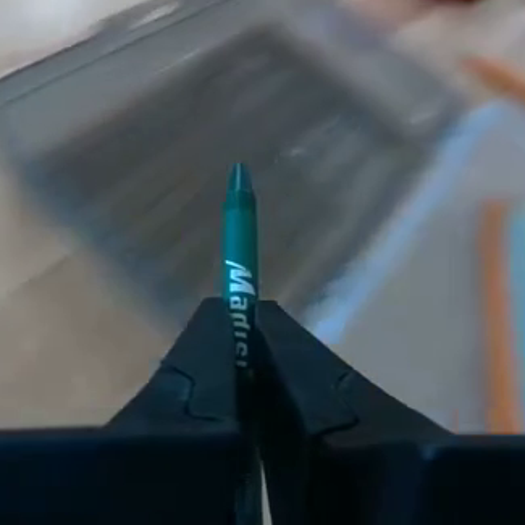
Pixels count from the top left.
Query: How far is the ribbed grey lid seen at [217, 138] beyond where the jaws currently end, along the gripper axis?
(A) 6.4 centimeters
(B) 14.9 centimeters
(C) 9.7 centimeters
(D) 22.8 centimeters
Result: (B)
